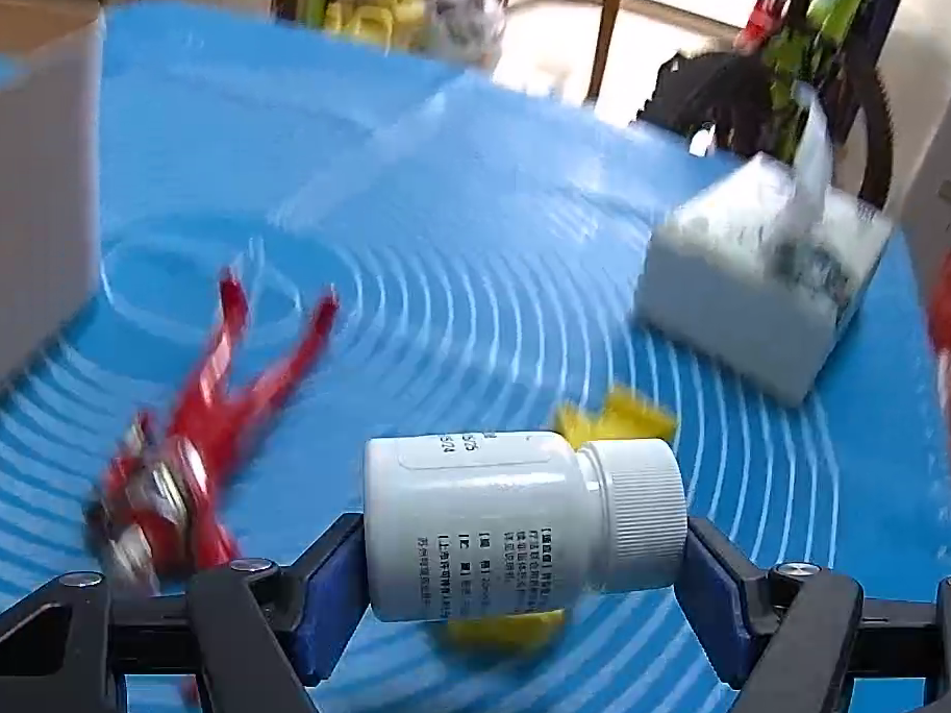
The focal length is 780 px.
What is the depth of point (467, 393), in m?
0.291
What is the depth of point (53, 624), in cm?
7.7
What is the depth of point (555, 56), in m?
2.058
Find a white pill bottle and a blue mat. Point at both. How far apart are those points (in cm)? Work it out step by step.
White pill bottle: pixel (520, 522), depth ≈ 12.3 cm
Blue mat: pixel (489, 291), depth ≈ 34.7 cm
Difference across the image ≈ 5.8 cm
Depth difference = 34.7 − 12.3 = 22.4 cm
Straight-line distance = √(difference across the image² + depth difference²) = √(5.8² + 22.4²) = 23.1 cm
